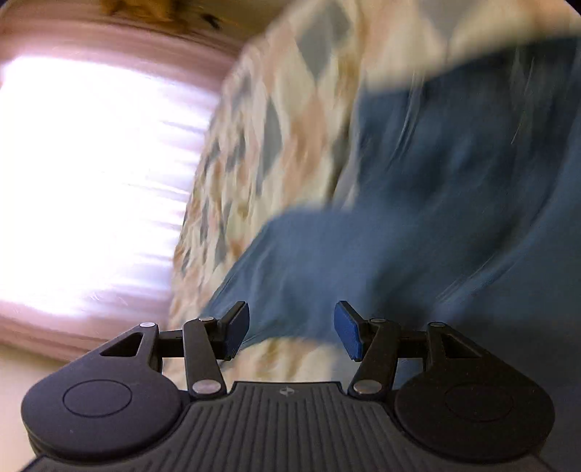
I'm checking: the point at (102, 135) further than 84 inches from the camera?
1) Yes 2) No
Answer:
2)
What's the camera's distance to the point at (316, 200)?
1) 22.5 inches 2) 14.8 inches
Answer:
2)
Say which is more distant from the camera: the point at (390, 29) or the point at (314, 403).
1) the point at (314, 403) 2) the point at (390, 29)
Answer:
2)
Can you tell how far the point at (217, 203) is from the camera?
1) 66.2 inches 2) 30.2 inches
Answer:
2)
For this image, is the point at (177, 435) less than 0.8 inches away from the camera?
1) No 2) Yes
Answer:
1)
